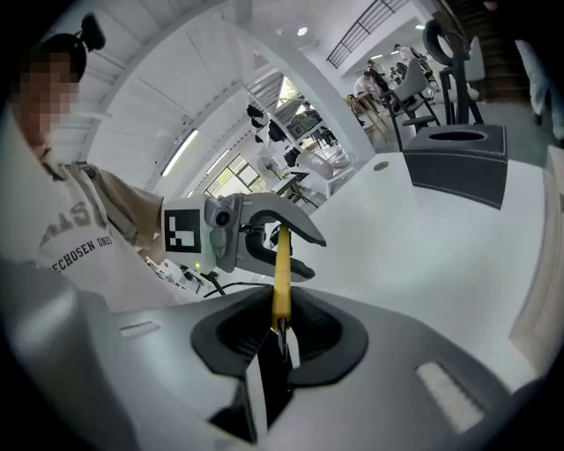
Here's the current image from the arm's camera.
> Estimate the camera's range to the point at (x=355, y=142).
Somewhere near 123 cm.
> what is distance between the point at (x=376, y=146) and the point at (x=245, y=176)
Straight line: 478 cm.
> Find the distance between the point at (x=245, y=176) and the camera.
521 cm or so.
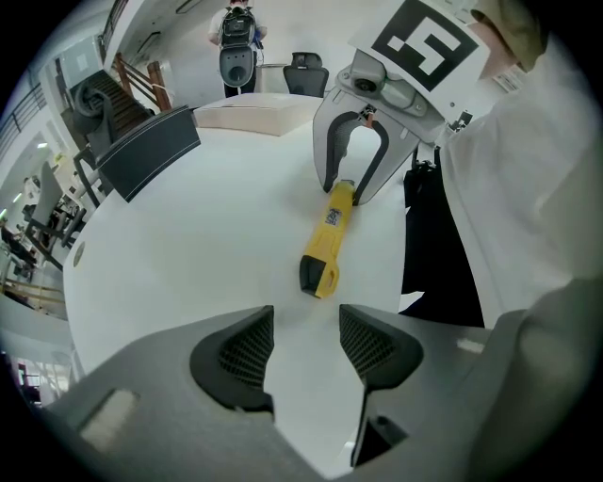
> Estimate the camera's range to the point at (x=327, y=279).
Somewhere near 11 cm.
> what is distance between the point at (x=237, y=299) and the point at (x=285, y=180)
Straight line: 16 cm.
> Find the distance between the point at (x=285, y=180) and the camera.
19 cm or so.
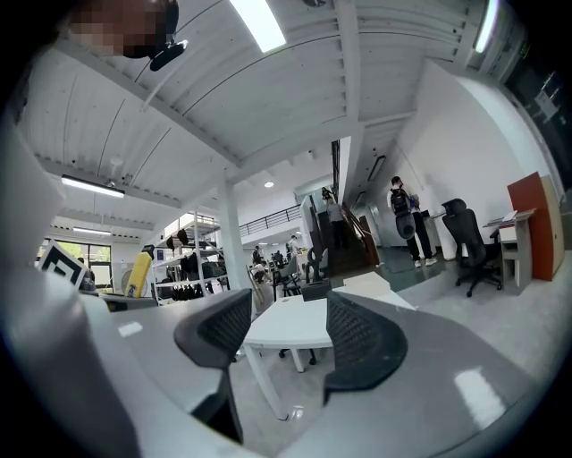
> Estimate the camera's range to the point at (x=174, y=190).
Somewhere near 231 cm.
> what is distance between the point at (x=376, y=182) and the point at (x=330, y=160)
Straight line: 306 cm.
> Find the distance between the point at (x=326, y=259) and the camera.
193 cm or so.
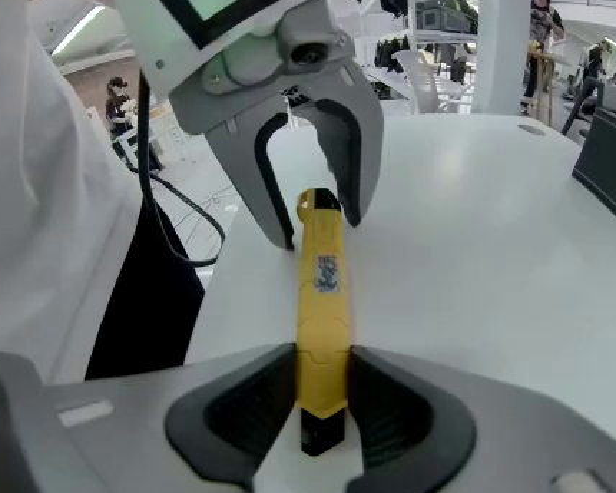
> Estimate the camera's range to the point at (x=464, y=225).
Somewhere near 15 cm.
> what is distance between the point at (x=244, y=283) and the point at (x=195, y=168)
Straight line: 256 cm.
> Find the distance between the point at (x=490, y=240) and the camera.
14 cm or so.
